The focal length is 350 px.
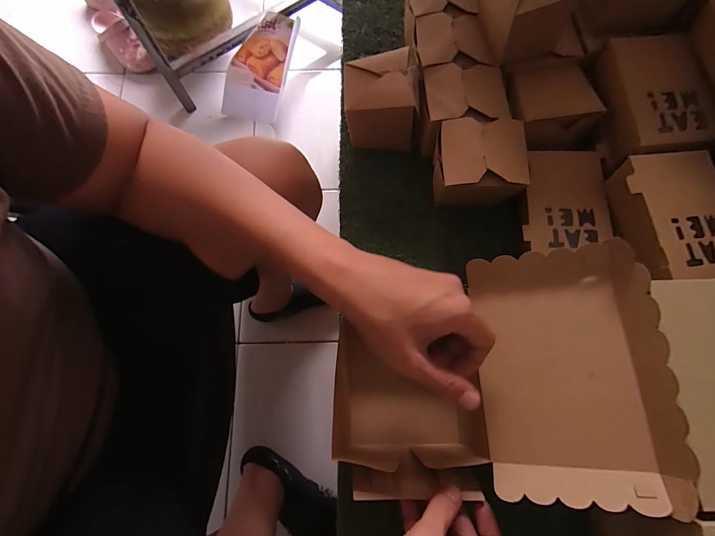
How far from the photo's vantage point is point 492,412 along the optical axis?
33.1 cm

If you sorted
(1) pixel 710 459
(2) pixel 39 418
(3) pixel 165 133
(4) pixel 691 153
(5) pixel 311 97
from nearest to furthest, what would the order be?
(1) pixel 710 459, (2) pixel 39 418, (3) pixel 165 133, (4) pixel 691 153, (5) pixel 311 97

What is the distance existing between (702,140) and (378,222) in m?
0.36

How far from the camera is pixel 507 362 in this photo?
0.33 metres

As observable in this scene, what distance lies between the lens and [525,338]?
0.33m

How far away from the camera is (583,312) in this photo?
0.32 m

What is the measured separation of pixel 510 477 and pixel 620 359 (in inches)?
5.44

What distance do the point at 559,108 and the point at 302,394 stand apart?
0.71 m

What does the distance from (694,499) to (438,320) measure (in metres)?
0.21

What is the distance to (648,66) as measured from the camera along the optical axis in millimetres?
395

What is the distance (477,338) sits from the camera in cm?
29.7

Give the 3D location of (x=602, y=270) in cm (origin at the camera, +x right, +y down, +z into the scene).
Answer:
(21.5, 0.2, 31.0)

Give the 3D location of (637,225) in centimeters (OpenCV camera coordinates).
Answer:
(28.5, -4.4, 36.0)

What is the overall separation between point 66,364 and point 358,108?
1.290 ft

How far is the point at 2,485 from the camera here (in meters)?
0.24

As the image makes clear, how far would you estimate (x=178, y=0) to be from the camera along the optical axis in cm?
90.7

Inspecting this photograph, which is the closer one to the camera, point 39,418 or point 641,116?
point 39,418

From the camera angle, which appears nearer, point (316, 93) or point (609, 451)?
point (609, 451)

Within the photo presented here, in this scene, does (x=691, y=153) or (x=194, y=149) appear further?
(x=691, y=153)

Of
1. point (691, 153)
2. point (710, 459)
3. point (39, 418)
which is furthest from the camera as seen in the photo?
point (691, 153)

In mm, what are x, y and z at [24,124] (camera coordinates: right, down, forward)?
(-217, -94, 230)

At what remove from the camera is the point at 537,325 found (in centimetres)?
32.9

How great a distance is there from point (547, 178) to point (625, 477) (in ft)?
1.03
